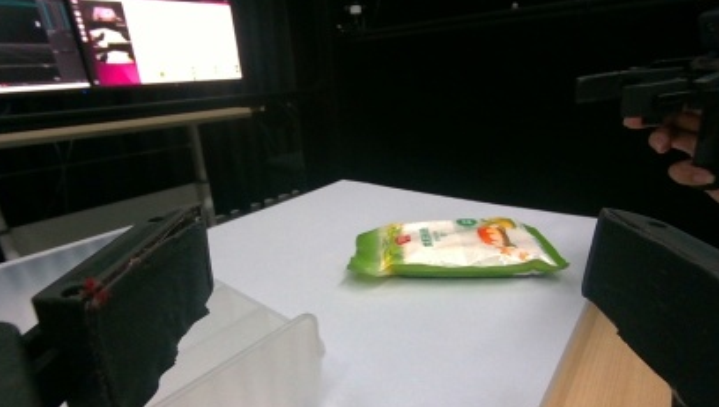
Please report the distance between the lens and the desk at pixel (111, 127).
111.5cm

What is the distance between the camera and the point at (23, 321)?
28.8cm

How far is the desk at pixel (111, 127) from the point at (23, 321)?
100.1cm

depth of the point at (330, 240)
53.0cm

How much farther from the viewer is the point at (224, 152) than the point at (478, 134)?
131.8cm

Please tell me the depth of the point at (696, 106) as seen from the camera.
28.0cm

Give me the direct distance from the point at (330, 240) to the point at (219, 351).
28.5cm

Please tell me the depth of the point at (256, 175) as seen from the camera.
263.8cm

